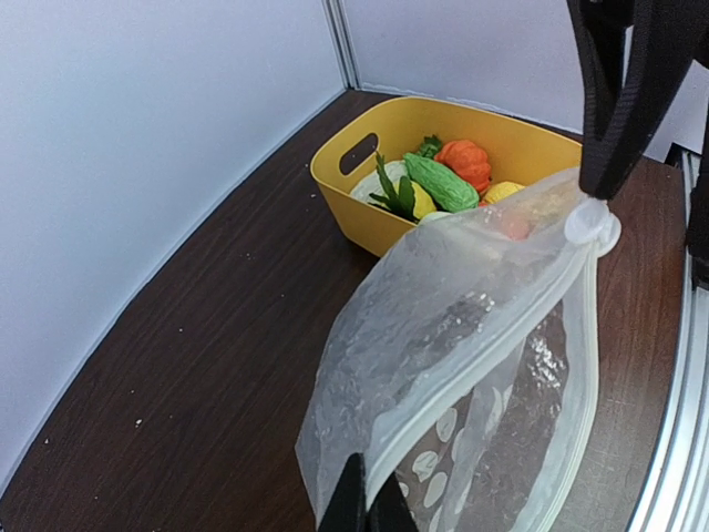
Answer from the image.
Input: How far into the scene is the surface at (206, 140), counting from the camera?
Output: 0.569 meters.
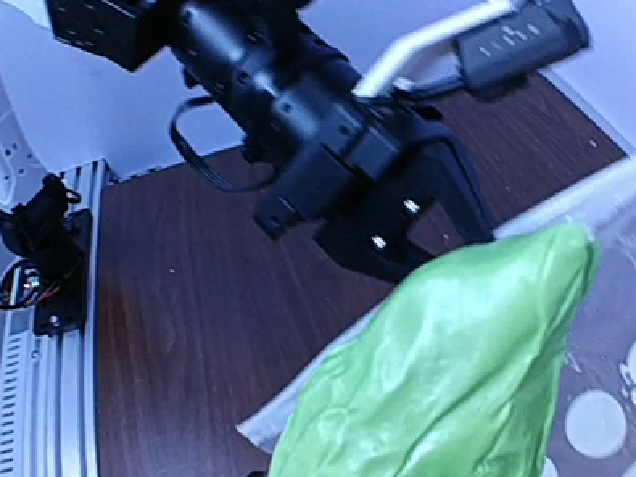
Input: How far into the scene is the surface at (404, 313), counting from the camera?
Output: 0.067 meters.
